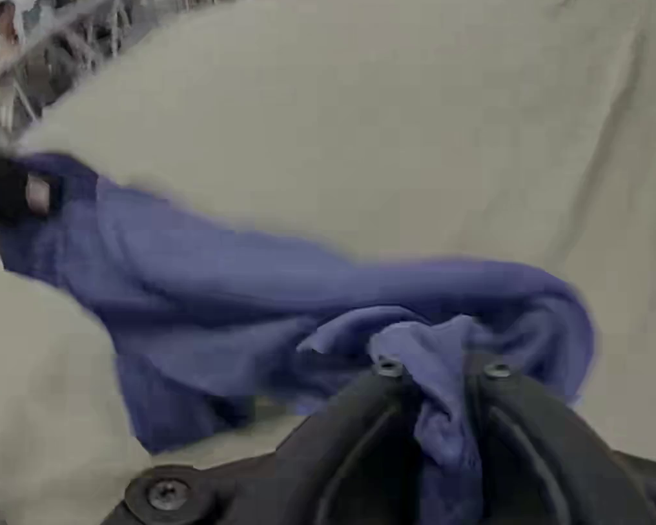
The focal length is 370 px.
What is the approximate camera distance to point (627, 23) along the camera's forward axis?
0.358 metres

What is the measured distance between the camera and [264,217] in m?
0.318

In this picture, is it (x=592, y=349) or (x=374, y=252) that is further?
(x=374, y=252)

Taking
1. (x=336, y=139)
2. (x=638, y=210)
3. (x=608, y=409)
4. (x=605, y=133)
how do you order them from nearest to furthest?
1. (x=608, y=409)
2. (x=638, y=210)
3. (x=605, y=133)
4. (x=336, y=139)

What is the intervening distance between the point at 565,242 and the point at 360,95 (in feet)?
0.957

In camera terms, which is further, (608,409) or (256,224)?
(256,224)

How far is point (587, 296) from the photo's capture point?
0.185 metres

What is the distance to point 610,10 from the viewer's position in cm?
39.9

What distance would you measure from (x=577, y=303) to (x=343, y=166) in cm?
22.7

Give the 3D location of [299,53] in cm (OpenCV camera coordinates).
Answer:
(-6.3, -33.2, 53.9)

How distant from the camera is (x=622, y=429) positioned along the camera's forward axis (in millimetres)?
139

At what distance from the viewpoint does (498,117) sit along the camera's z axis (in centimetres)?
30.3

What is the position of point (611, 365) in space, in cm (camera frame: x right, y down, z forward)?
(15.0, 6.7, 15.8)

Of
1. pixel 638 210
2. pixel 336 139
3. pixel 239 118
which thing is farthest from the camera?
pixel 239 118

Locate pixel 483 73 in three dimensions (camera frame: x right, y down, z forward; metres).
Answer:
(0.174, -0.218, 0.357)

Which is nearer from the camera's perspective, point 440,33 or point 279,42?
point 440,33

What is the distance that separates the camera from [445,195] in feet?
0.880

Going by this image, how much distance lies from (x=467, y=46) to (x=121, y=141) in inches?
22.14

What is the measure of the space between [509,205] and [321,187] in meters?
0.159

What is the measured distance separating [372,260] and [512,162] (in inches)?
5.64

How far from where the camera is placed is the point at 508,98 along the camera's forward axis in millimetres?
317

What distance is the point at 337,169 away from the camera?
32.6 cm

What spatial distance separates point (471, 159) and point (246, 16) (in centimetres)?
88.7
